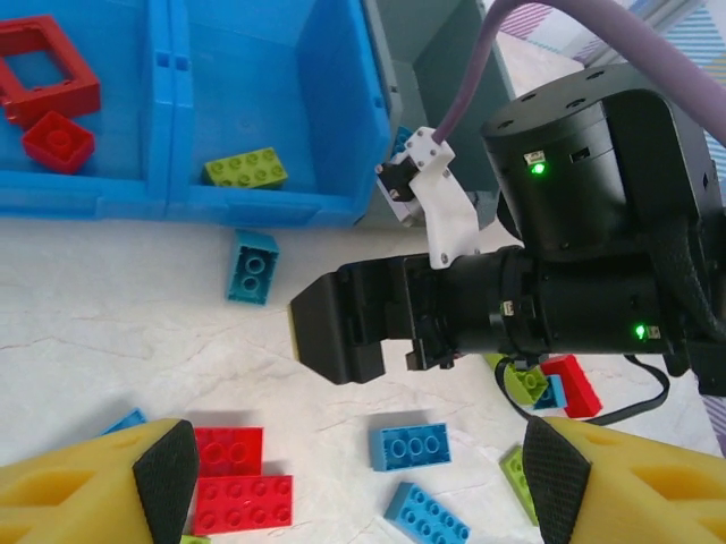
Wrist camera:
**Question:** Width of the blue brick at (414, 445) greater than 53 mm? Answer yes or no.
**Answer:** no

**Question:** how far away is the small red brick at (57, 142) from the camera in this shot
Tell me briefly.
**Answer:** Roughly 314 mm from the viewpoint.

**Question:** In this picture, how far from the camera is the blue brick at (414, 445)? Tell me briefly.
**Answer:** Depth: 360 mm.

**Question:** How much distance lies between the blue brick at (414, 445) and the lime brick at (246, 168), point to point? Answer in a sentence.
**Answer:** It comes to 268 mm.

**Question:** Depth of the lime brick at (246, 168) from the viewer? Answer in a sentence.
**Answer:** I'd say 373 mm.

